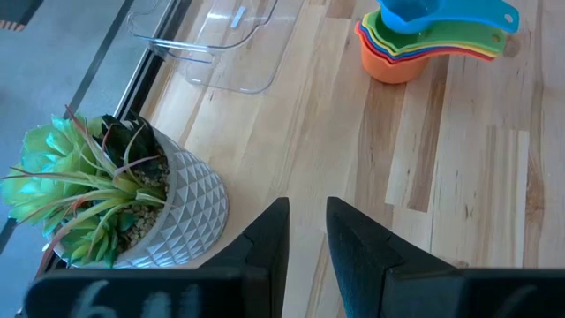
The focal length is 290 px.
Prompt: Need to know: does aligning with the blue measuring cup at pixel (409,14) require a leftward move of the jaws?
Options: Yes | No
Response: No

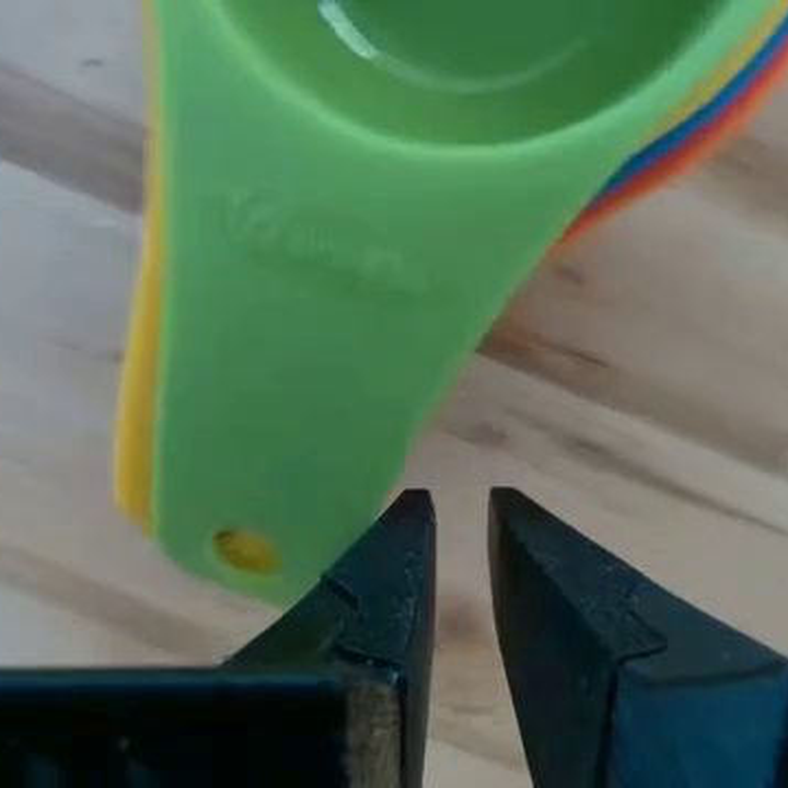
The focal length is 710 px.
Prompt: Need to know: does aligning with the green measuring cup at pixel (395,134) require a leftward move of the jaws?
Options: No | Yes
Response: Yes

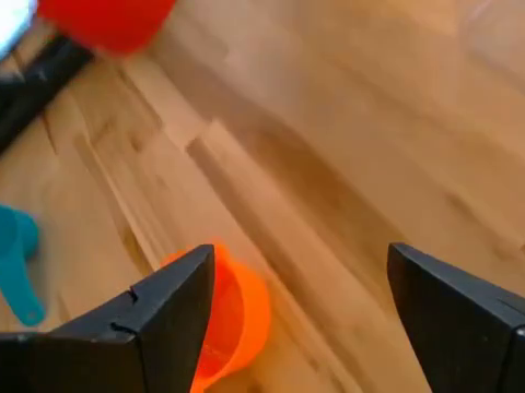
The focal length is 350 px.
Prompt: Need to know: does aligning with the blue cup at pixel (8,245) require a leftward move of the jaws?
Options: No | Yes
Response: Yes

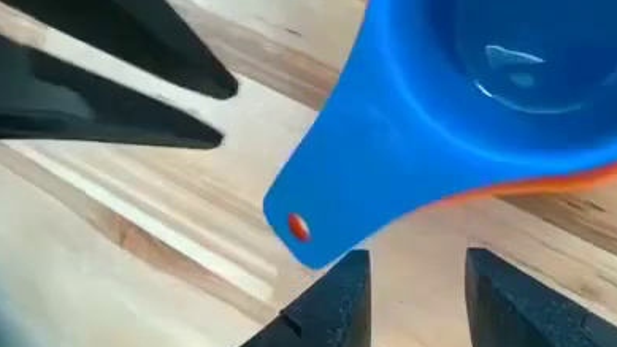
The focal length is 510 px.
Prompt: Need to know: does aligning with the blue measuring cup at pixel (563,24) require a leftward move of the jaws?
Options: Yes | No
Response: No

